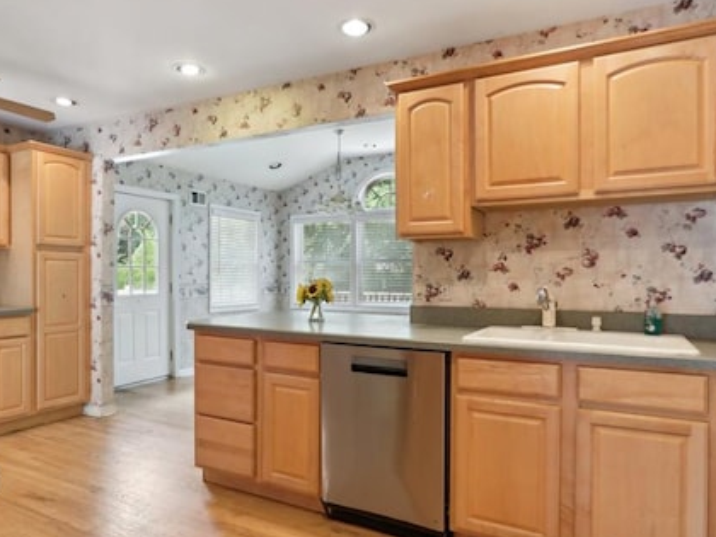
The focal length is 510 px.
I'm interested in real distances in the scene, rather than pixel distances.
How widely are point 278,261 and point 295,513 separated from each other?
474 centimetres

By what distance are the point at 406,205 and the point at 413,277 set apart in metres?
0.55

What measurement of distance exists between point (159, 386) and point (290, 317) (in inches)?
110

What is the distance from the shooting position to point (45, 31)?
251cm

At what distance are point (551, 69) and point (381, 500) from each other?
6.91 ft

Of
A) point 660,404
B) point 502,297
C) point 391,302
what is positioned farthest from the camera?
point 391,302

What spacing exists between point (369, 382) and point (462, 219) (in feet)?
2.99

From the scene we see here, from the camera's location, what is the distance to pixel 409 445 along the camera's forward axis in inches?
91.4

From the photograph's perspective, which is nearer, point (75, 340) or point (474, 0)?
point (474, 0)

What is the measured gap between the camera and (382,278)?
648cm

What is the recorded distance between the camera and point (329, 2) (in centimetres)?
234

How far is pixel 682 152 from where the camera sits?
218 centimetres

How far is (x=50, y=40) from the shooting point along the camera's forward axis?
2606 mm

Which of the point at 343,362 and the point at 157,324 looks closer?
the point at 343,362

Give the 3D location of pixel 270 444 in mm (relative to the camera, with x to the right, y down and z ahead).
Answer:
(-468, 922, 2664)

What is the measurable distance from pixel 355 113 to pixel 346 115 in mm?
58

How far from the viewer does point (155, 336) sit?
212 inches

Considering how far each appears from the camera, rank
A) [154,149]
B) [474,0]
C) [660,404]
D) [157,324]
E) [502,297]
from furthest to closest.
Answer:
[157,324] → [154,149] → [502,297] → [474,0] → [660,404]

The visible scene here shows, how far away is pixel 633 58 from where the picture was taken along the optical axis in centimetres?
224

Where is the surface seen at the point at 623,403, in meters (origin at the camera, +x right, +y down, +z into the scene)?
(0.97, 0.50, 1.98)

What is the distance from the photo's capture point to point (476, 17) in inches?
99.8

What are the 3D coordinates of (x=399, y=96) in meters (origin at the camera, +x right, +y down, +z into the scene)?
(0.21, -0.89, 2.69)

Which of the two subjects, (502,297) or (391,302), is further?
(391,302)
